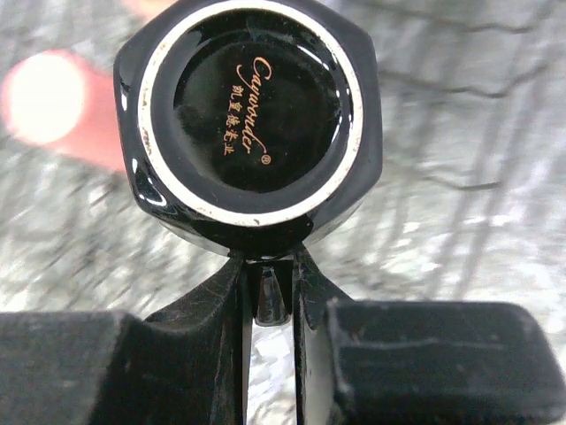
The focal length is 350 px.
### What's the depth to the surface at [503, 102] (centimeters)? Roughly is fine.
31 centimeters from the camera.

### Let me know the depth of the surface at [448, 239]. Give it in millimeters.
Roughly 322 millimeters.

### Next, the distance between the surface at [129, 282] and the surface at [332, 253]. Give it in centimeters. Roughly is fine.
It's about 22 centimeters.

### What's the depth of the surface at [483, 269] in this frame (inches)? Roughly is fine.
The surface at [483, 269] sits about 13 inches away.

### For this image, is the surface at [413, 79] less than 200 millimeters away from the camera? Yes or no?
No

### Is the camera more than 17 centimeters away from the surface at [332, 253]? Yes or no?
Yes

